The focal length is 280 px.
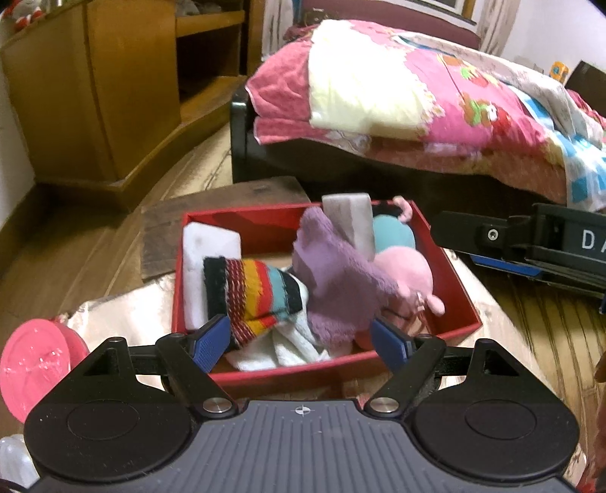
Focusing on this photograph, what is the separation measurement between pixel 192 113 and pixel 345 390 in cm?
101.9

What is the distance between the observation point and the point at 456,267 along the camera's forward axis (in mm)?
365

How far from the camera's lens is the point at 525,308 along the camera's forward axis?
0.653m

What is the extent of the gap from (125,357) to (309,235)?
21.0 cm

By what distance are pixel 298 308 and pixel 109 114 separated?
0.631 meters

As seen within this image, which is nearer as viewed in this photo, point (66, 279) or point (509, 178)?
point (509, 178)

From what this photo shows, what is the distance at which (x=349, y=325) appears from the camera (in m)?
0.239

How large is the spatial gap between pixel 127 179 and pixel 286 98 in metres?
0.490

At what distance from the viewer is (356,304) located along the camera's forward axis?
231mm

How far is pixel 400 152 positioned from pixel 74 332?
1.558 feet

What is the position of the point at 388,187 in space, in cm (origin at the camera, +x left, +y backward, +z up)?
(-15.4, -47.9, 12.1)

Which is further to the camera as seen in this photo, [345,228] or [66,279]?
[66,279]

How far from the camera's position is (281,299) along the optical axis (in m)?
0.233

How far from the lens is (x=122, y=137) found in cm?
56.3

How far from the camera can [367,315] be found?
0.229m

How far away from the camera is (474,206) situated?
0.488m

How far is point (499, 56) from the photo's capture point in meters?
1.743

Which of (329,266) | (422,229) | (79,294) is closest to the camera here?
(329,266)

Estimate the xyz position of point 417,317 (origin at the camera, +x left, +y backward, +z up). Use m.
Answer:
(-0.108, -0.246, -0.057)

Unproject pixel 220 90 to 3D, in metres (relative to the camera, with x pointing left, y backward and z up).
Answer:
(0.362, -1.064, 0.730)

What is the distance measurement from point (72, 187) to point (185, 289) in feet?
2.459

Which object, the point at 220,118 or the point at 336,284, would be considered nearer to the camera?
the point at 336,284

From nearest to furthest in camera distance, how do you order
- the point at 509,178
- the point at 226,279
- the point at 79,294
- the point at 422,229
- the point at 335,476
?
the point at 335,476 < the point at 226,279 < the point at 422,229 < the point at 509,178 < the point at 79,294
